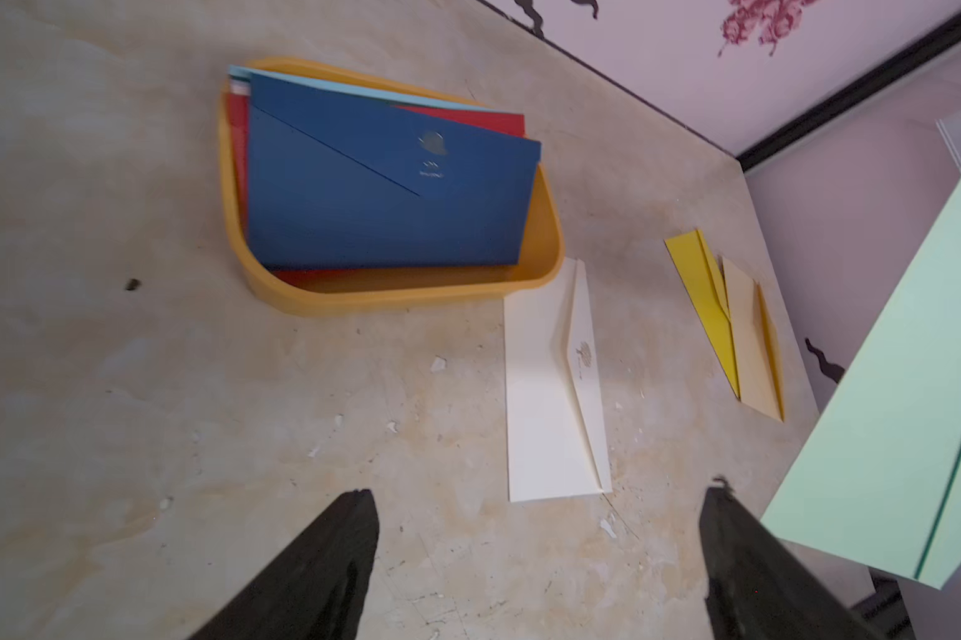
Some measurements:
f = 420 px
Input: What three-part shift, in the hand's frame, reaches the navy envelope located at <381, 186>? Use m. Count right and down and forward as positive.
Output: -0.10, -0.01, 0.22
Input: What is the separation between the fingertips and the cream envelope located at <551, 359>? Use m.
Output: 0.31
Input: The pale green envelope located at <930, 442>: left or right of the hand?
Output: right
Input: Measured only along the gripper's pointing direction, how far away from the fingertips is the pale green envelope located at <930, 442>? Use m.
Output: 0.07
